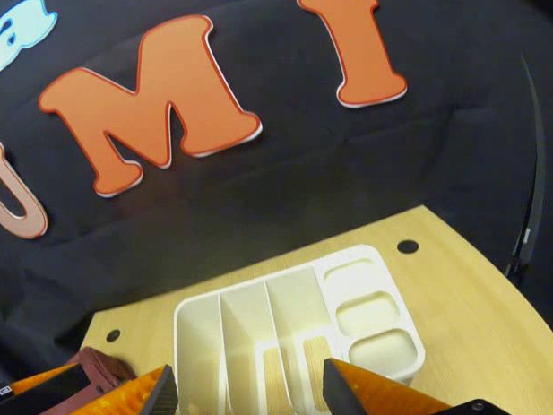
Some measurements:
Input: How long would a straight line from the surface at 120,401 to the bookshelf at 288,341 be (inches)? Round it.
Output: 18
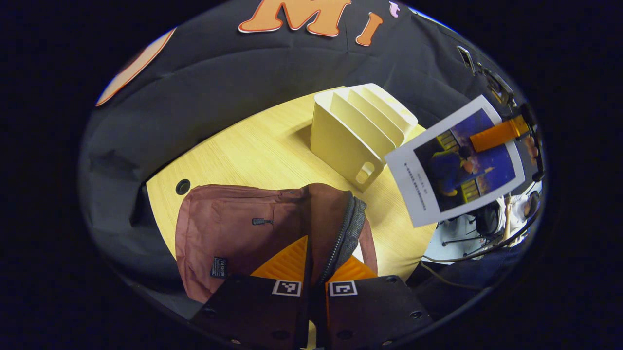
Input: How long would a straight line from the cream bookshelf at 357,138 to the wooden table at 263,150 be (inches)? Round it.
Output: 12
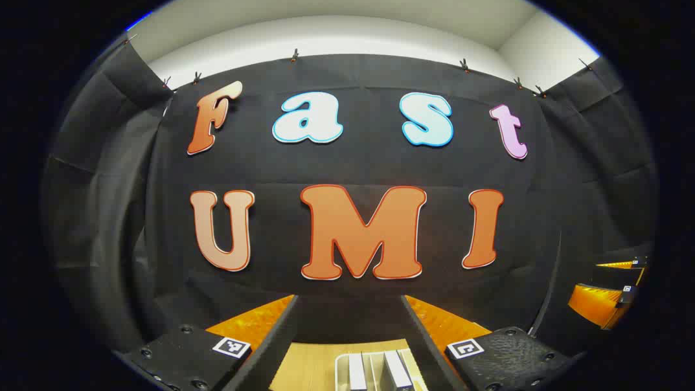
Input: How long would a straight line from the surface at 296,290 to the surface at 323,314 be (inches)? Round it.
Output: 6
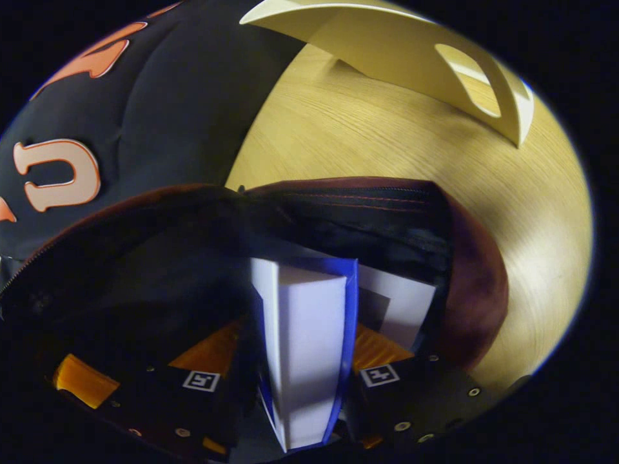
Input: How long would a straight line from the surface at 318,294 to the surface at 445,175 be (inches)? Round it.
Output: 6
